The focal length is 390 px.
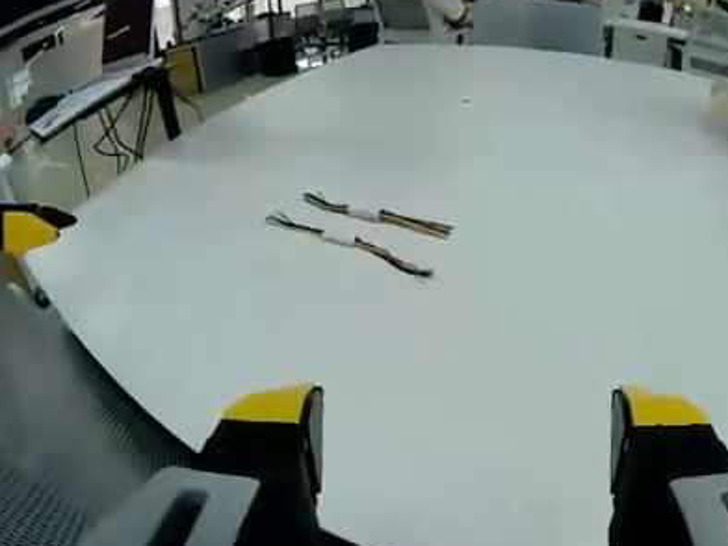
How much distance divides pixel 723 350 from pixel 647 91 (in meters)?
0.68

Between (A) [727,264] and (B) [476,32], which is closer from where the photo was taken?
(A) [727,264]

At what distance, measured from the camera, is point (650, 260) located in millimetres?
248

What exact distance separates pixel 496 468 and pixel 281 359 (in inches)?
5.77

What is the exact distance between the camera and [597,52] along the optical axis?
3.110 feet

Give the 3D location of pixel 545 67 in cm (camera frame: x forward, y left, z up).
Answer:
(75.0, -40.5, 47.7)

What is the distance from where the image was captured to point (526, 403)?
0.19 metres

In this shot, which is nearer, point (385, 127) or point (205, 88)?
point (385, 127)

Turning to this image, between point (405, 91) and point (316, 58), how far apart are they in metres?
4.59

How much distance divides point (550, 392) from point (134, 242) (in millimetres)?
429

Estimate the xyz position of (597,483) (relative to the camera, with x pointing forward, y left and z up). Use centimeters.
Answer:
(14.8, -10.5, -10.9)

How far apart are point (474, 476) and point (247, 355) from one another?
16.1 centimetres

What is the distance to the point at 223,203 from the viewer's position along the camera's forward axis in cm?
42.4

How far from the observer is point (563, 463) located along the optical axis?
16.3 centimetres

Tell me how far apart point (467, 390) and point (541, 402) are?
0.04 m

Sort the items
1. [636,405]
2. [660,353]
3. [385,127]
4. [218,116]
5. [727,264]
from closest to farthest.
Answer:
[636,405] → [660,353] → [727,264] → [385,127] → [218,116]

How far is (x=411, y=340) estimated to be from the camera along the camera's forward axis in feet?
0.80

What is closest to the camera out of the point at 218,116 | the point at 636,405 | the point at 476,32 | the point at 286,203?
the point at 636,405

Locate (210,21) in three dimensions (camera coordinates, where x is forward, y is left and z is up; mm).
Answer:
(4314, 2339, 3254)

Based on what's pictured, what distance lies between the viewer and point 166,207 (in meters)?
0.45

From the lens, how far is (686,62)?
5.563 feet

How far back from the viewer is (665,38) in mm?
1751

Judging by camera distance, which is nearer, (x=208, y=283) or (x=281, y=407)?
(x=281, y=407)
